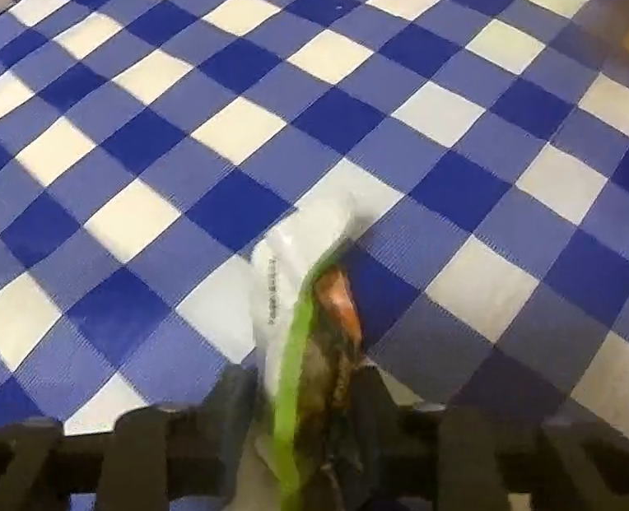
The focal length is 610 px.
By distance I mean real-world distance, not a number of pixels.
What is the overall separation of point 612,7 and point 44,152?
274 mm

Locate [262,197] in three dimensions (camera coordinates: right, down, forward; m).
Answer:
(-0.018, -0.020, 0.212)

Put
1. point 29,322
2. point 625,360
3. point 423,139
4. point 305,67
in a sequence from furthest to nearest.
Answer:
point 305,67, point 423,139, point 29,322, point 625,360

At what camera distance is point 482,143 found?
0.22 meters

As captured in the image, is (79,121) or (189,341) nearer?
(189,341)

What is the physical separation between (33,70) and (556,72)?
239 mm

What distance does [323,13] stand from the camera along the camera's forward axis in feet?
0.88

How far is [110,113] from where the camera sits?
0.24 metres

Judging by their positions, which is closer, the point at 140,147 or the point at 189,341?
the point at 189,341

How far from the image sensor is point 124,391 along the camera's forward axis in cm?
17.8

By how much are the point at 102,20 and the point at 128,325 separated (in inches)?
6.80

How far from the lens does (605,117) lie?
223 millimetres

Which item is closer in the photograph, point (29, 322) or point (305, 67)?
point (29, 322)

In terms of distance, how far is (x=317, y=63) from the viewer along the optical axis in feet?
0.81

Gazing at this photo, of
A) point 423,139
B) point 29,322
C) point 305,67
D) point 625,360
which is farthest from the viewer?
point 305,67

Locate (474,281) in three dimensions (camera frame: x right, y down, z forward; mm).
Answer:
(50, 8, 189)

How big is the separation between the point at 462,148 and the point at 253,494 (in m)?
0.14

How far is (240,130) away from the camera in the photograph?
230 millimetres

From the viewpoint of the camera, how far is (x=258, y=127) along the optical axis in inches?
9.07

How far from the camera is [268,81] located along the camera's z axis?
24.5 cm

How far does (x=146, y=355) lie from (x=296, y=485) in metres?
0.08

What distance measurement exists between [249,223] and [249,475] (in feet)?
0.28

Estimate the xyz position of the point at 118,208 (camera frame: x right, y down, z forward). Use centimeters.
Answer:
(-7.1, -1.7, 21.5)
